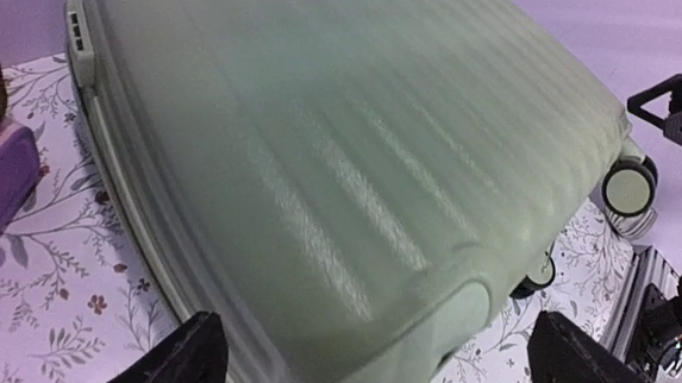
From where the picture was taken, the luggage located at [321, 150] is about 6 in away.
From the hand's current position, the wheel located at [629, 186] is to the right.
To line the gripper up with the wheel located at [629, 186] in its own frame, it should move 9 in to the right and 4 in down.
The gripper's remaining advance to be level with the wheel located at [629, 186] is 8 in.
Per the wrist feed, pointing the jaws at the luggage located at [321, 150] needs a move up.
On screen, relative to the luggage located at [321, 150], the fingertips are lower.
